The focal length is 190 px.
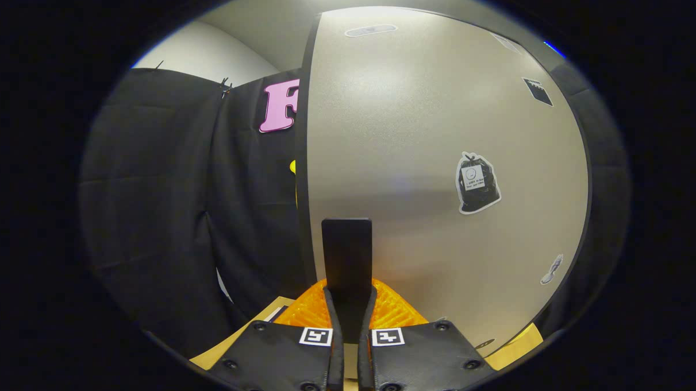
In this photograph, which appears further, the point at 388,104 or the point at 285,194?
the point at 285,194

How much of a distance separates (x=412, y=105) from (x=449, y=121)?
0.04 m

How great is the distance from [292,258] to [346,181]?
801 mm

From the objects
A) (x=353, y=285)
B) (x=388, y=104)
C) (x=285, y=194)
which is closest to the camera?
(x=353, y=285)

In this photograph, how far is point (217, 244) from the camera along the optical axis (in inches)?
30.59

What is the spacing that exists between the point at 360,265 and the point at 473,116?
173 millimetres

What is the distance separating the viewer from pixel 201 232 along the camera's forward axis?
758 millimetres

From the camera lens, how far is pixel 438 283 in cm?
14.4

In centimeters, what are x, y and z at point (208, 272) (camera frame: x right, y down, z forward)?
(-83.5, 50.8, 75.9)

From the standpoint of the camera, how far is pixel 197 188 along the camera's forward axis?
2.495 ft

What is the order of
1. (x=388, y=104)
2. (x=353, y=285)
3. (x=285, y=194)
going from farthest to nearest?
(x=285, y=194) > (x=388, y=104) > (x=353, y=285)

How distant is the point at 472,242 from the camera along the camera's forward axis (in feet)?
0.45

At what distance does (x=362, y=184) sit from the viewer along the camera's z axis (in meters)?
0.15

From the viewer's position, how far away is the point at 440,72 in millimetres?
124

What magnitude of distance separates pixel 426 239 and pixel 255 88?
3.957ft

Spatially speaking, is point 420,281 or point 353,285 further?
point 420,281

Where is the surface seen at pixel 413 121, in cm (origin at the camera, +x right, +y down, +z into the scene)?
(5.4, -7.1, 13.5)

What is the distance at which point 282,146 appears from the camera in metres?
0.76

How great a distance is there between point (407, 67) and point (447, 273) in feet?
0.75

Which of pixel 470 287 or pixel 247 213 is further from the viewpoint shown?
pixel 247 213

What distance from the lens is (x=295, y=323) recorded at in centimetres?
7.0

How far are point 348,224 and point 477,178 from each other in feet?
0.39

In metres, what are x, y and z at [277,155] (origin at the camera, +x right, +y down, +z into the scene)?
(-0.318, -0.203, 0.765)
